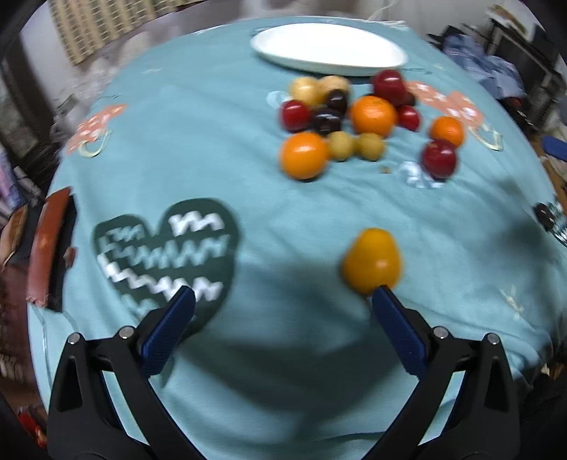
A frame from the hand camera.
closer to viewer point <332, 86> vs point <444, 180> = Point <444, 180>.
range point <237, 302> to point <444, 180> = 22 centimeters.
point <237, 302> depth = 14 centimeters.
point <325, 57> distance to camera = 27 centimeters.
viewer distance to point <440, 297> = 13 centimeters.
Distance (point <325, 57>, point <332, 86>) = 14 centimeters.
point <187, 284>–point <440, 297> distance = 19 centimeters.
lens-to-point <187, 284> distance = 14 centimeters.
